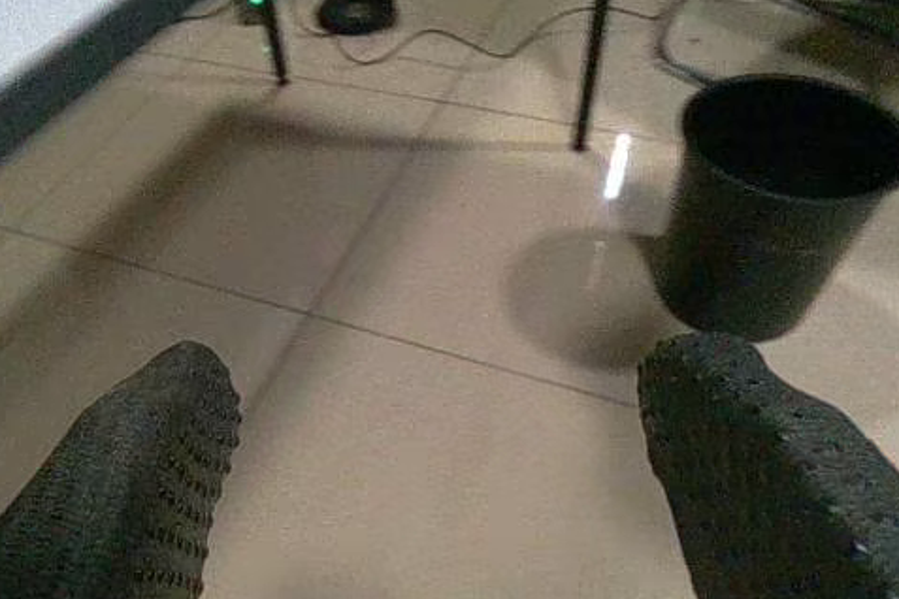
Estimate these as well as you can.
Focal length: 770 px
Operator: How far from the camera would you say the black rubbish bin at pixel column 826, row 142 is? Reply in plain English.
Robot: The depth of the black rubbish bin at pixel column 826, row 142 is 956 millimeters.
